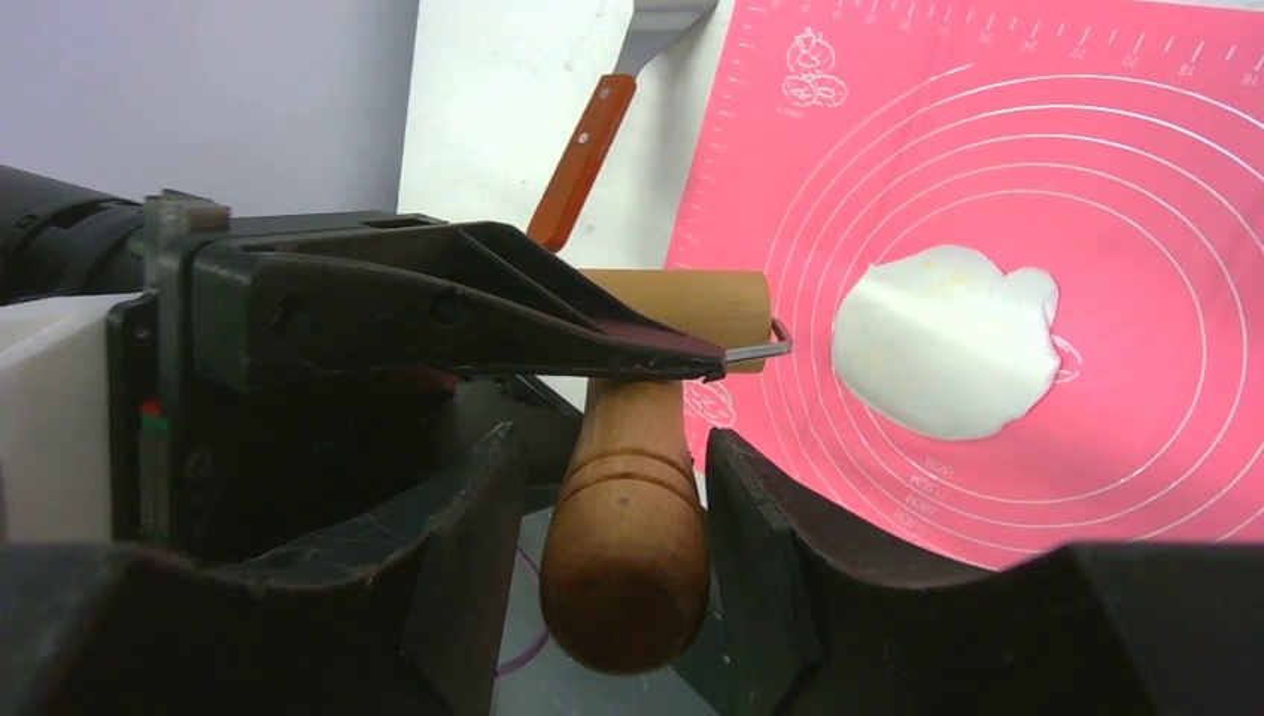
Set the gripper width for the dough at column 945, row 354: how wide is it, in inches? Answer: 4.1 inches
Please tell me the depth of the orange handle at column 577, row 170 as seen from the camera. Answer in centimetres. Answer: 37.3 centimetres
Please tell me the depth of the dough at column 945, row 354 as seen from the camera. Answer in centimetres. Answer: 31.4 centimetres
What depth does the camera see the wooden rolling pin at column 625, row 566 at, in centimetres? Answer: 10.1 centimetres
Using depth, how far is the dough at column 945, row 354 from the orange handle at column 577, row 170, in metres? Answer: 0.220 metres
